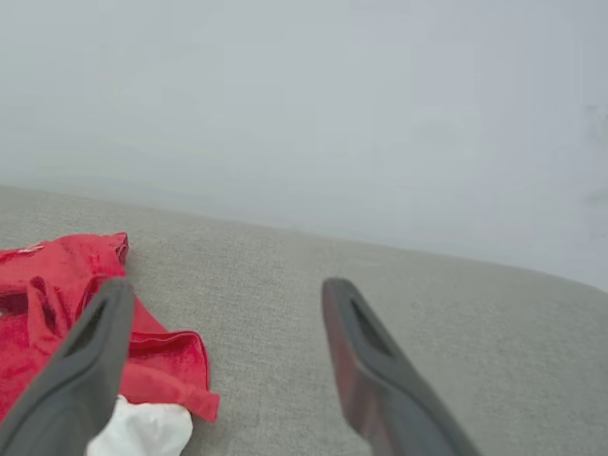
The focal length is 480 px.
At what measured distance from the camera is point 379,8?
535 mm

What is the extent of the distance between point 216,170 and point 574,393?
18.01 inches

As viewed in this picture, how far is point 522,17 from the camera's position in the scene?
0.531 m

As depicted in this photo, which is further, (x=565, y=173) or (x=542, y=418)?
(x=565, y=173)

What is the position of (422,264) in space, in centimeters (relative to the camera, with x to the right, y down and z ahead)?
(10.6, 3.4, 45.9)

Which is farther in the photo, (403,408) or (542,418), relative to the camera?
(542,418)

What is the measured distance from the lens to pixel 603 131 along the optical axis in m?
0.577

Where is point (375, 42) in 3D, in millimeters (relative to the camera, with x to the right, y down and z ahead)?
(74, -201, 550)

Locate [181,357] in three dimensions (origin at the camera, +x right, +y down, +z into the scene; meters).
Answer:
(-0.075, 0.079, 0.279)

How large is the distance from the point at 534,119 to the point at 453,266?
21.9 centimetres

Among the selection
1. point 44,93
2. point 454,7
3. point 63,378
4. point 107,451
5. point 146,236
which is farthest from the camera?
point 44,93

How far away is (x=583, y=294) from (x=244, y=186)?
1.280 feet

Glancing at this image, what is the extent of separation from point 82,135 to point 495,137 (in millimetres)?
518

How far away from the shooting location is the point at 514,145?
592 mm

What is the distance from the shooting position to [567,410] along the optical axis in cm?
32.2

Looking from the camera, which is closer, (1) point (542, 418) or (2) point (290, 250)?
(1) point (542, 418)

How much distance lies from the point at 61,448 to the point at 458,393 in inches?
11.47

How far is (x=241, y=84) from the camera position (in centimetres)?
57.8

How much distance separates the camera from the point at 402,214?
2.113ft

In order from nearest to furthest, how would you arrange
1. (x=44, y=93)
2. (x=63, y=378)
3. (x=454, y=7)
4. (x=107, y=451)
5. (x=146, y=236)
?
(x=63, y=378)
(x=107, y=451)
(x=146, y=236)
(x=454, y=7)
(x=44, y=93)

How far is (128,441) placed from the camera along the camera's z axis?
0.202 m

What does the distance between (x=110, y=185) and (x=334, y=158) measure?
12.38 inches

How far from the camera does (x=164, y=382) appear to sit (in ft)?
0.776
